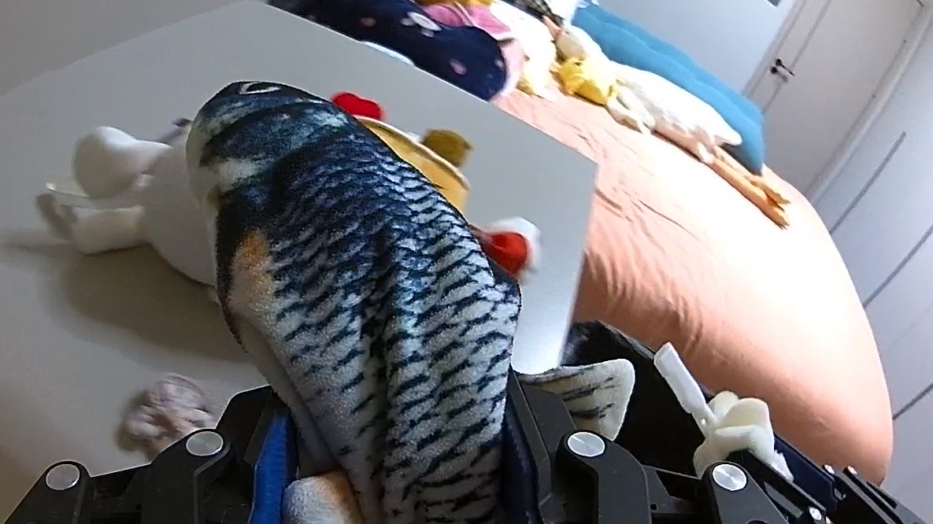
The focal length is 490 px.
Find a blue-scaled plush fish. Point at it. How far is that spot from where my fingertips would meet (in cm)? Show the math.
Where the fingertips would meet: pixel (397, 371), depth ≈ 13.1 cm
Blue-scaled plush fish: pixel (358, 291), depth ≈ 9.2 cm
Forward = object depth − fingertip depth = 9.2 − 13.1 = -3.9 cm
Right of the fingertips ≈ -0.7 cm
Down from the fingertips ≈ -2.6 cm
Distance = √(forward² + right² + down²) = √((-3.9)² + (-0.7)² + (-2.6)²) = 4.7 cm
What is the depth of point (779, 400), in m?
0.860
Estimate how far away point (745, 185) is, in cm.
142.5
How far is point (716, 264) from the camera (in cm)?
104.4
